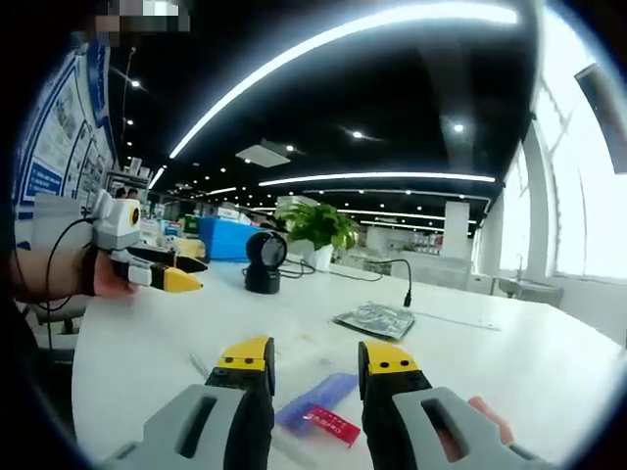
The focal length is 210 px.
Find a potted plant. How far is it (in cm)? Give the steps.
Pixel: (318, 224)
Edges: (295, 205), (336, 248)
Size in pixels = √((336 − 295)² + (248 − 205)²) = 59 px
Actual size ≈ 26.7 cm
Depth = focal length × actual size / size in pixels = 210 × 26.7 / 59 = 95.0 cm
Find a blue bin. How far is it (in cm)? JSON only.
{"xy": [225, 237], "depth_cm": 67.4}
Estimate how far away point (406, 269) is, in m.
1.129
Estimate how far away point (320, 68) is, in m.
1.828
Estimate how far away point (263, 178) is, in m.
5.325
